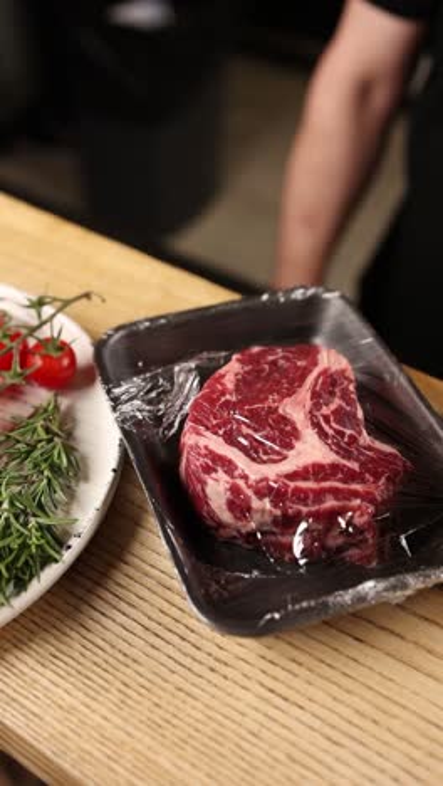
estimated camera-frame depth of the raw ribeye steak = 644 mm
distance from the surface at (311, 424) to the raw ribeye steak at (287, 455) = 27 mm
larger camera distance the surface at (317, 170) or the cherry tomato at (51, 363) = The surface at (317, 170)
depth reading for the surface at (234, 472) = 637 mm
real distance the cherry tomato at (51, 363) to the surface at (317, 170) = 356 mm
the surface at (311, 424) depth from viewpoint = 660 mm
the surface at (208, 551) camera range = 636 mm
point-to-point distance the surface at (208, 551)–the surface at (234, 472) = 44 mm
